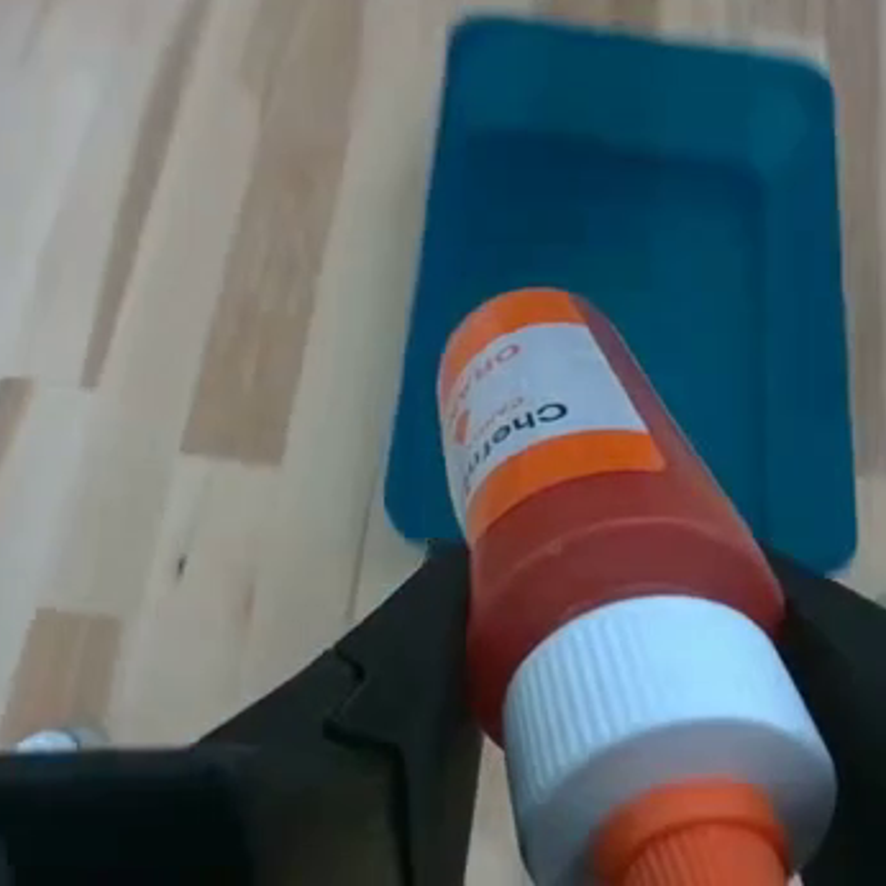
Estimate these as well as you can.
Q1. Left or right: where is the teal tray at pixel 644,247 relative to the jaws?
A1. right

Q2. Does the TCP fall short of the teal tray at pixel 644,247 after 70 centimetres along its heading?
A2. no

